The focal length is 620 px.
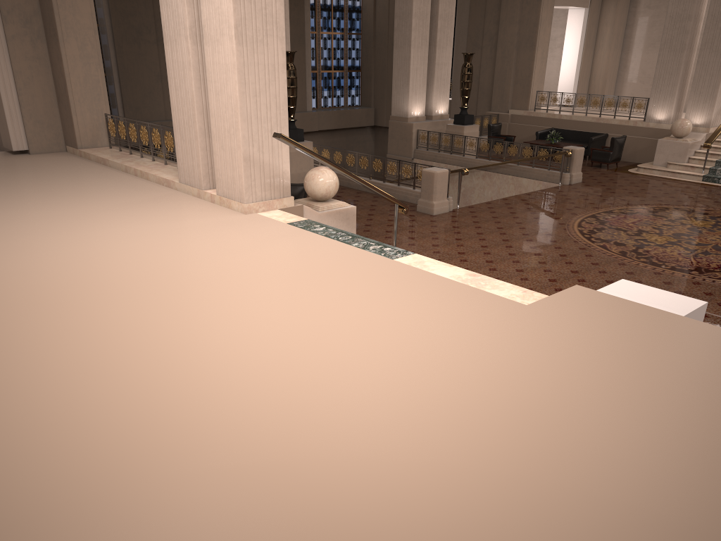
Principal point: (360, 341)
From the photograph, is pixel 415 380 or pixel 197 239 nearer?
pixel 415 380

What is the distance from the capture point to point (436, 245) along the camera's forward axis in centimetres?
1000

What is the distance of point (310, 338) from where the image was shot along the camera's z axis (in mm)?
4447

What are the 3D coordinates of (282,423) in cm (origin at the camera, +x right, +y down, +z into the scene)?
(-43, 45, 344)

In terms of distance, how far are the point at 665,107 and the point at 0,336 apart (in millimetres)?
17768

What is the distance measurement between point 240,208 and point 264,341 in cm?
385

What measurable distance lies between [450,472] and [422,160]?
15862 millimetres

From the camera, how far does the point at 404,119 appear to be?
17847mm

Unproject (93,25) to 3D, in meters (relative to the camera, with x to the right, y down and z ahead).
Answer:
(-4.75, -5.62, 11.05)

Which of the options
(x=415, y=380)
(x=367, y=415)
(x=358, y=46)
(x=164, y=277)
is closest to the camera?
(x=367, y=415)

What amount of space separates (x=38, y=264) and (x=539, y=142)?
1565 cm

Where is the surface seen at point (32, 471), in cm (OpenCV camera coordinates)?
(-160, 63, 302)

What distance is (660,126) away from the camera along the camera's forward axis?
675 inches

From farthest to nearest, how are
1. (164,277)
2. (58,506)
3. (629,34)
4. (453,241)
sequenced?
(629,34) > (453,241) > (164,277) > (58,506)

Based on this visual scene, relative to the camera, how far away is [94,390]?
3.74m

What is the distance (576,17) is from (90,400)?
23731 millimetres

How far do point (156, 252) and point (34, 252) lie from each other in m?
1.20

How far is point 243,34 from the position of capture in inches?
274

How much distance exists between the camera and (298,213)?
8.24 meters

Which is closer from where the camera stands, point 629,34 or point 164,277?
point 164,277

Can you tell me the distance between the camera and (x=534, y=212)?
39.8 feet

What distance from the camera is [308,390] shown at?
12.4 feet

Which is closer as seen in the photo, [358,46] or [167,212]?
[167,212]
